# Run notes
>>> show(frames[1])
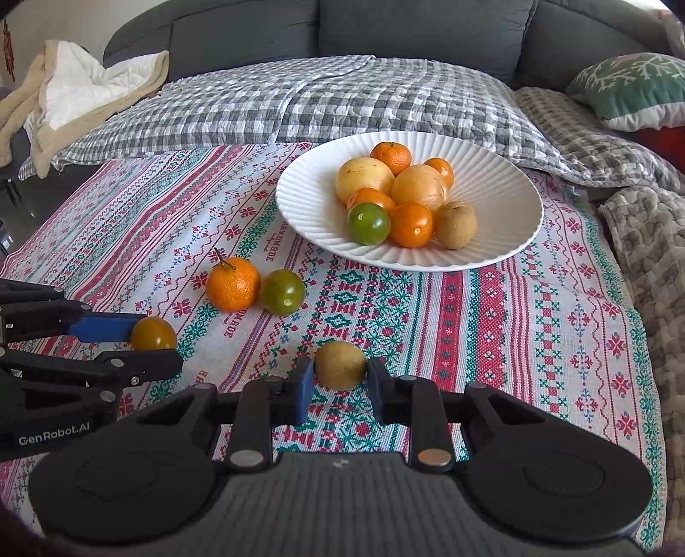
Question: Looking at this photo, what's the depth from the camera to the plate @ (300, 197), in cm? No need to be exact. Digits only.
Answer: 24

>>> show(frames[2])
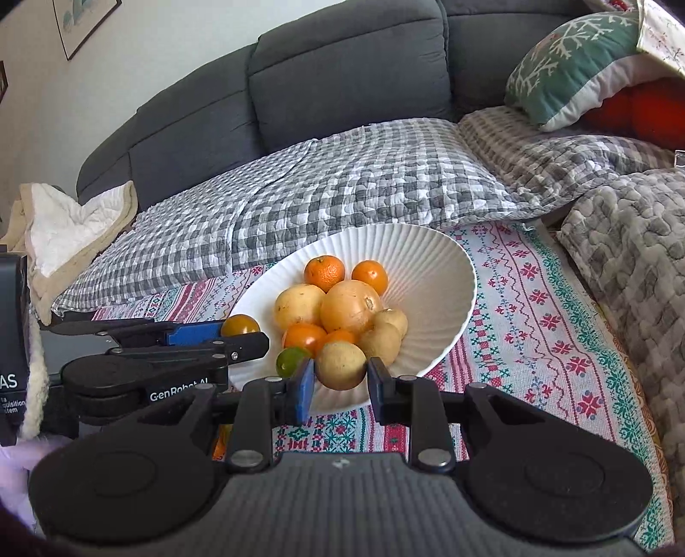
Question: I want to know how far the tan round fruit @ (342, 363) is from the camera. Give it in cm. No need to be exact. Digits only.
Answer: 14

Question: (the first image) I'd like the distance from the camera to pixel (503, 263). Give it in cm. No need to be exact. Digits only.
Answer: 22

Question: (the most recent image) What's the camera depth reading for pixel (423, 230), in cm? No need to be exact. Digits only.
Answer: 28

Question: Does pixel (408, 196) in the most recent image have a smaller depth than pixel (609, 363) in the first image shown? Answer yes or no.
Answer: no

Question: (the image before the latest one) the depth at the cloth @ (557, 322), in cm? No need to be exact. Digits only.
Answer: 17

